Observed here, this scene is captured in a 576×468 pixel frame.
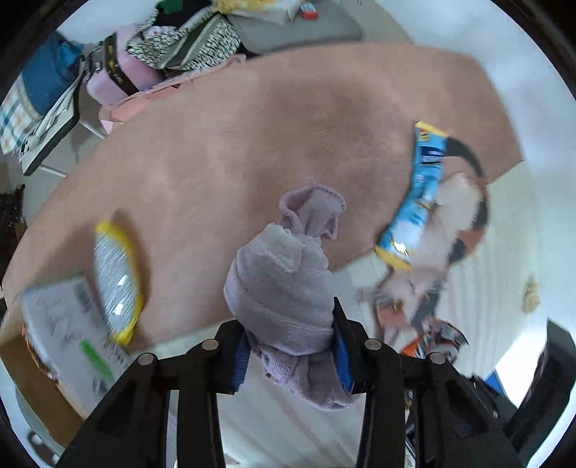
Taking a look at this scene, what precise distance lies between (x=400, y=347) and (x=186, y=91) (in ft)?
1.301

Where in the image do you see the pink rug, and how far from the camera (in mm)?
(251, 119), 191 mm

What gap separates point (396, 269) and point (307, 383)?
17.8cm

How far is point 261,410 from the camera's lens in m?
0.226

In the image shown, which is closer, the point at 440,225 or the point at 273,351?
the point at 273,351

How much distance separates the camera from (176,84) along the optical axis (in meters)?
0.175

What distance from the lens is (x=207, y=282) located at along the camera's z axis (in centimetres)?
20.3

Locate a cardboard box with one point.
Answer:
(32,381)

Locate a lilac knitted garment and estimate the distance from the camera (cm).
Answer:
[288, 281], 8.5 cm

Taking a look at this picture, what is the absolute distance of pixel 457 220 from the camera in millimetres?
229

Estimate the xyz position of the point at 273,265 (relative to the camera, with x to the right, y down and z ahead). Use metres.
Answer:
(-0.006, 0.008, 0.084)

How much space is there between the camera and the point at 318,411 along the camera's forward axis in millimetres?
236

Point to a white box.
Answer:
(68, 334)

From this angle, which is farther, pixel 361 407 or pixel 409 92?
pixel 361 407

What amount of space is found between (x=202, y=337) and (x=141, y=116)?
0.836 ft

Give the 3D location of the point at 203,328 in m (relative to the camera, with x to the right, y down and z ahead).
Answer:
(-0.090, 0.087, 0.207)

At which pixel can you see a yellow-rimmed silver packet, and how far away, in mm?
(117, 277), 164 mm

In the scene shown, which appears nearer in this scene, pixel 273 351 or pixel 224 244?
pixel 273 351

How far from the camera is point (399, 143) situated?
210 millimetres

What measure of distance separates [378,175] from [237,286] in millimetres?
190

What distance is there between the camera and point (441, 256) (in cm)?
23.1

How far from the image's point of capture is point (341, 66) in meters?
0.192
